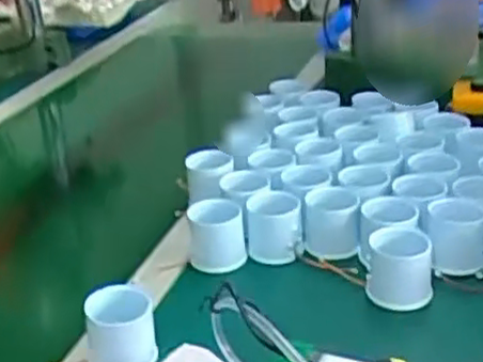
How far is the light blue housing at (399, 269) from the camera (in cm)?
64.3
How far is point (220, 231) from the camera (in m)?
0.703
